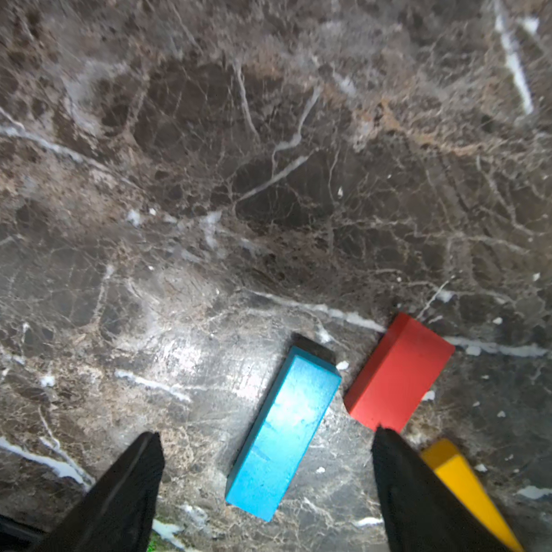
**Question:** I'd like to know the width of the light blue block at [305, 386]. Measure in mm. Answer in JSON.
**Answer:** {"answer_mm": 32}

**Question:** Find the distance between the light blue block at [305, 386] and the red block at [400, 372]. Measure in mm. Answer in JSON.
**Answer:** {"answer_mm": 52}

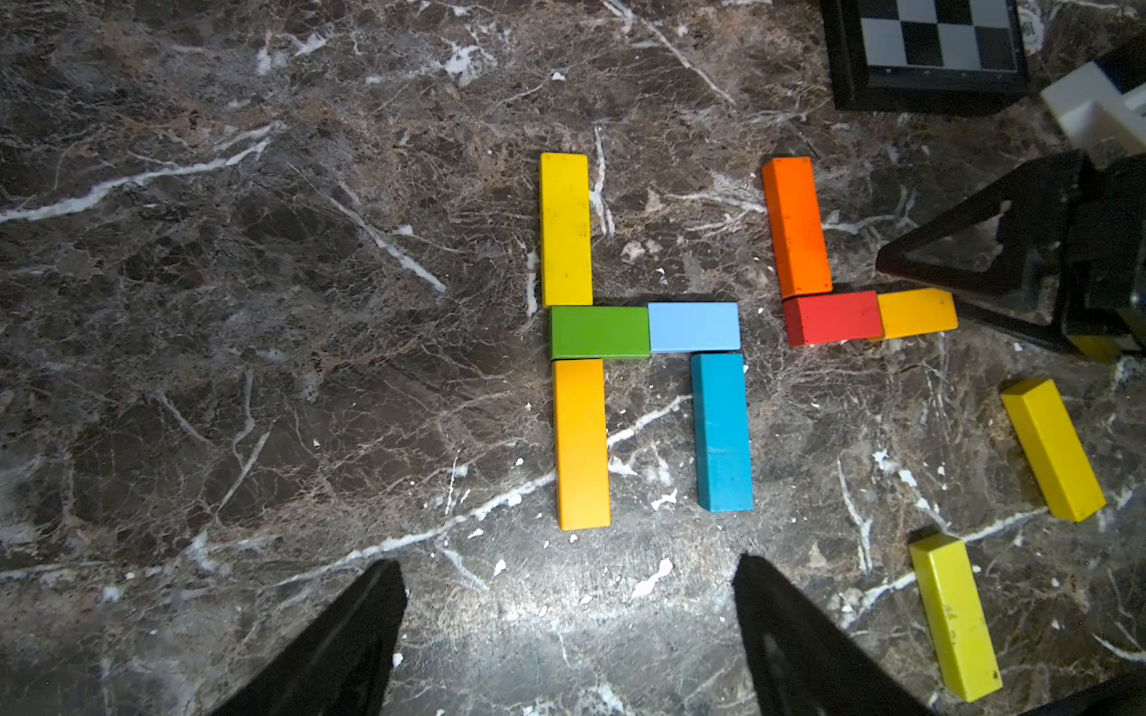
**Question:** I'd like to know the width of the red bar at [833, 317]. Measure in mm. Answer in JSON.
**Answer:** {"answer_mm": 30}

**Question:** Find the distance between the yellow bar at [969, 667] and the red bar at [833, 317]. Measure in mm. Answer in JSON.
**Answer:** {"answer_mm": 224}

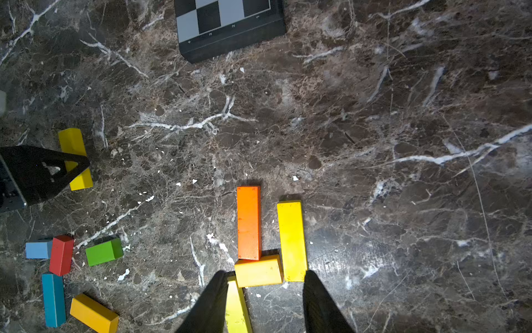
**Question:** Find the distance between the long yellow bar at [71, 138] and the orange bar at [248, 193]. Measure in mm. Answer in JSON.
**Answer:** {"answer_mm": 290}

